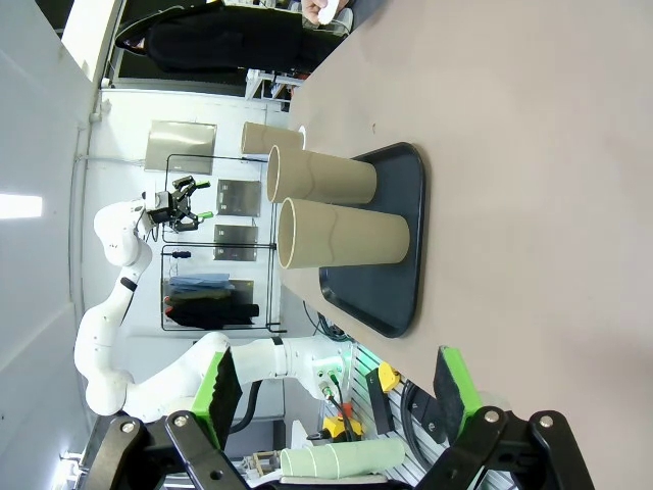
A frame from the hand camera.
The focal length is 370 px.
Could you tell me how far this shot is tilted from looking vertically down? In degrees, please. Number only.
69
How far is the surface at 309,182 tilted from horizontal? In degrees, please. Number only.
77
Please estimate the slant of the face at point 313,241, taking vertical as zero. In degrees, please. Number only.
7
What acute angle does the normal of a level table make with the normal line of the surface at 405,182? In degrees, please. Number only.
1
